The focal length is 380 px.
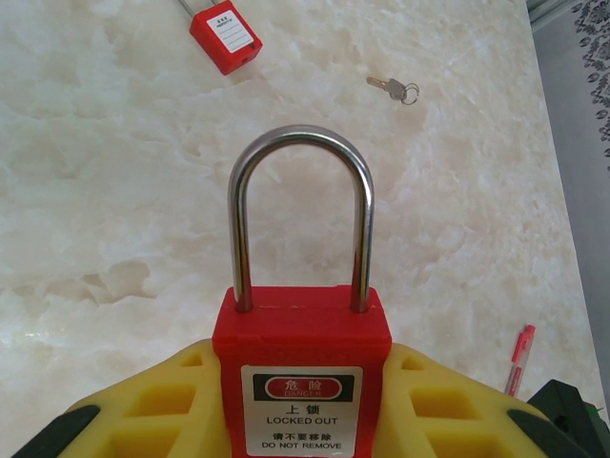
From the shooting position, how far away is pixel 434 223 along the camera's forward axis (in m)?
0.400

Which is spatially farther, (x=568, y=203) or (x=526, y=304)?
(x=568, y=203)

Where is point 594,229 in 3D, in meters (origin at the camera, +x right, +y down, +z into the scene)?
(0.446, -0.004, 0.558)

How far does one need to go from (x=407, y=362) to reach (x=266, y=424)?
1.38 inches

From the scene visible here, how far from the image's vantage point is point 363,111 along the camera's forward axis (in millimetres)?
380

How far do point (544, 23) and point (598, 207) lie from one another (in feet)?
1.048

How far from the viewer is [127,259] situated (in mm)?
251

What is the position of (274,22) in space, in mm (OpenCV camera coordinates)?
(-23, -195, 346)

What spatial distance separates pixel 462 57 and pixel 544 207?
0.232 m

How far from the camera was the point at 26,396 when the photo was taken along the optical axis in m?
0.213

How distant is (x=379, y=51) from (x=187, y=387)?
0.423 meters

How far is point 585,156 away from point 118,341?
0.674 metres

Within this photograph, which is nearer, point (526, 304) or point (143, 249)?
point (143, 249)

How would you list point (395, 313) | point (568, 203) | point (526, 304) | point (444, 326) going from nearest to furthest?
1. point (395, 313)
2. point (444, 326)
3. point (526, 304)
4. point (568, 203)

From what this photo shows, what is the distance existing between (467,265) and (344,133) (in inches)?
7.91

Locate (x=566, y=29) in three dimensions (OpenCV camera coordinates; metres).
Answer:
(0.430, -0.326, 0.596)

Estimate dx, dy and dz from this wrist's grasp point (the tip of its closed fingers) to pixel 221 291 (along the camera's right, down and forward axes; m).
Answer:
(-0.058, 0.010, 0.185)

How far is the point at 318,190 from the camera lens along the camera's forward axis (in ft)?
1.104

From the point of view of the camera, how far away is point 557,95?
0.605 metres

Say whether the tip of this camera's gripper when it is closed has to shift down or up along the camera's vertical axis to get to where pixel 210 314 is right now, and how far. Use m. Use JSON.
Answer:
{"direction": "down", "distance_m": 0.025}

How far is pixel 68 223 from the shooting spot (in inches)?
9.39

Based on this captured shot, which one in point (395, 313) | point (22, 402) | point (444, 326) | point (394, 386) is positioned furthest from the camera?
point (444, 326)

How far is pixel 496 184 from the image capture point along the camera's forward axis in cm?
46.7

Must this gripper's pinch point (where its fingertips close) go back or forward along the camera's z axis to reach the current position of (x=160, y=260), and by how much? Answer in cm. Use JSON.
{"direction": "forward", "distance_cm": 16.8}

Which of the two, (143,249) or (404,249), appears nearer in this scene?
(143,249)

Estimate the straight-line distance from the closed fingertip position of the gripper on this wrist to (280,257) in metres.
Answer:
0.214

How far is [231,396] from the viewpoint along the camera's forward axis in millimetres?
71
